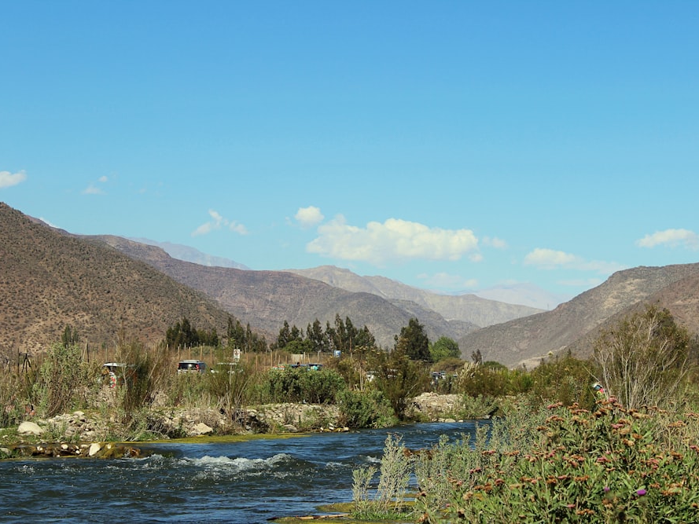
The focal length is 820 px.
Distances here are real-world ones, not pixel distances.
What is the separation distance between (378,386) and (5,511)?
2506 cm

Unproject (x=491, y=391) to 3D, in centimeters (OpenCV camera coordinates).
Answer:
(796, 730, 4577)

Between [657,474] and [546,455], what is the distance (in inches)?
32.6

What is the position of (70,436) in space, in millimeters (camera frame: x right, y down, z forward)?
(-7897, 4942, 23254)

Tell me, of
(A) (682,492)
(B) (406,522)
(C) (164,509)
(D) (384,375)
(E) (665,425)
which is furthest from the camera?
(D) (384,375)

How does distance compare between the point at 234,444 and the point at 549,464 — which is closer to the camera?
the point at 549,464

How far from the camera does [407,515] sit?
12322 mm

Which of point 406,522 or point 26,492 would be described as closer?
point 406,522

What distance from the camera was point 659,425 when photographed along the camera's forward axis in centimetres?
883

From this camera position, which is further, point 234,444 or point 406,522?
point 234,444

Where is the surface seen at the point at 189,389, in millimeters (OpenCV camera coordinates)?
(-5933, 4717, 30329)

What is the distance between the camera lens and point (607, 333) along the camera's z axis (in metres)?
25.9

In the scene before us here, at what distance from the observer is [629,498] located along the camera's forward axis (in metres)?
6.00

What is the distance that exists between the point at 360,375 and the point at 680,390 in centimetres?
2273

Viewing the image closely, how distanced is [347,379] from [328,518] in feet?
93.7

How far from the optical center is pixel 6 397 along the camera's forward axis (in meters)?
24.5

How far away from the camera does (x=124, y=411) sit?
965 inches

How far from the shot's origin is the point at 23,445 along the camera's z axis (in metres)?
21.0

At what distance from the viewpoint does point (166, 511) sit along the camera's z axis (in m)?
14.0

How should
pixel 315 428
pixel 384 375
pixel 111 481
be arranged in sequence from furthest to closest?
pixel 384 375
pixel 315 428
pixel 111 481

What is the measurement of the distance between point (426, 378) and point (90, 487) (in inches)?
980

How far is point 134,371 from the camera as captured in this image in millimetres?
25451

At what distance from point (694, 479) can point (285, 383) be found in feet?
96.7
